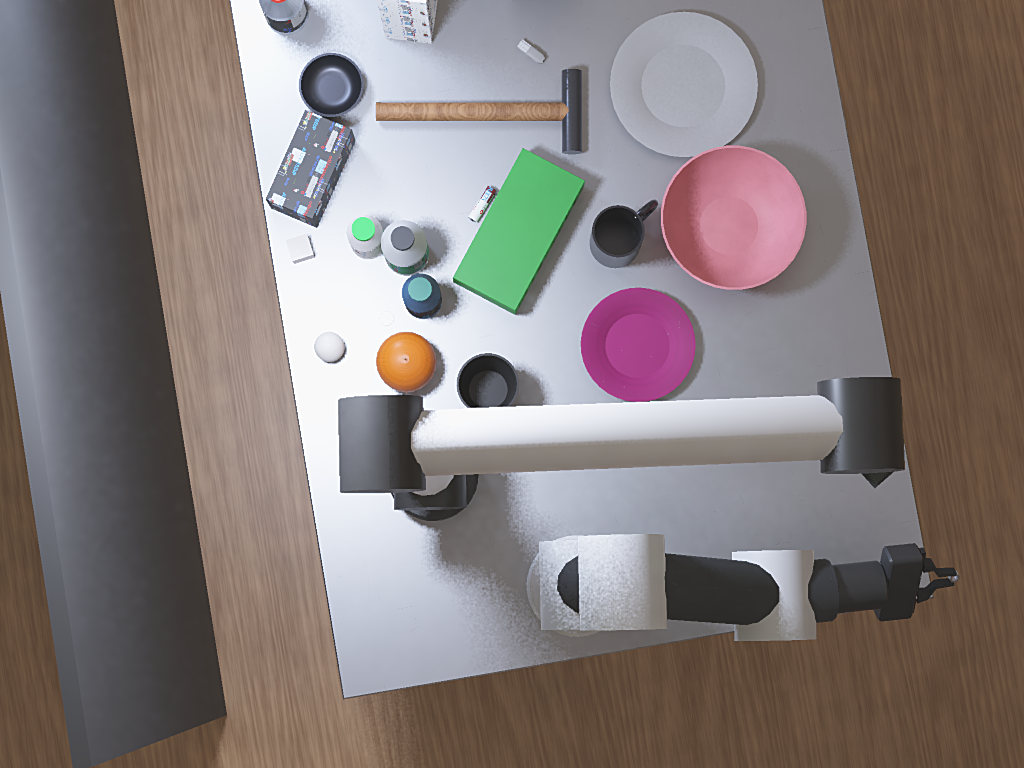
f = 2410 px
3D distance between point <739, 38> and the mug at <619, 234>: 0.31 m.
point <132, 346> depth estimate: 3.41 m.
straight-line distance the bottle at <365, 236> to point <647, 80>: 0.45 m.
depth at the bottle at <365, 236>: 3.08 m.
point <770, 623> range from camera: 2.89 m.
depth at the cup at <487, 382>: 3.17 m.
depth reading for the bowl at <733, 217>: 3.19 m.
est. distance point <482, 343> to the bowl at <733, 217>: 0.37 m.
